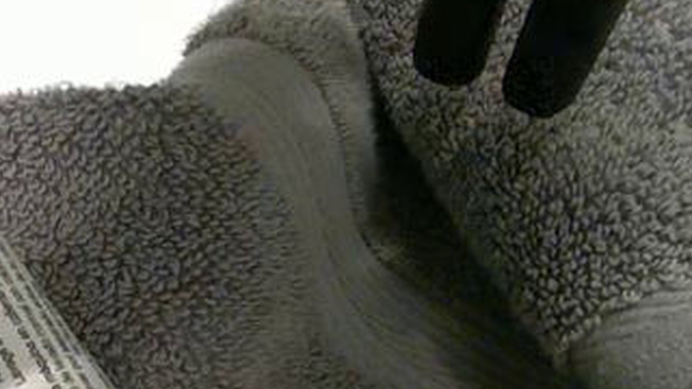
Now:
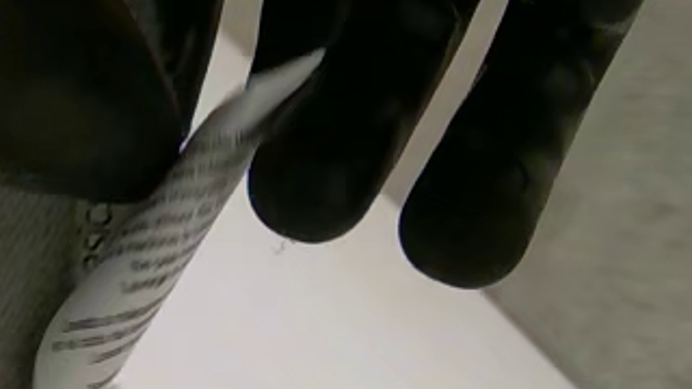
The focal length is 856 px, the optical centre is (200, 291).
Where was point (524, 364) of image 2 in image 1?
out of view
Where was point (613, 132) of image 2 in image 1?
out of view
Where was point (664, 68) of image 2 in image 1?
out of view
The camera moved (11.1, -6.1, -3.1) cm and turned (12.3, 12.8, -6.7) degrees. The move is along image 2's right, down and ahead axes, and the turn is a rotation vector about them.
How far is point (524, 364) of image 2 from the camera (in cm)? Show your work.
Match in image 1: out of view, so can't triangulate
Depth by eye ≈ 69.5 cm
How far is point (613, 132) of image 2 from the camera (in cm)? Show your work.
Match in image 1: out of view, so can't triangulate
Depth by eye ≈ 69.0 cm
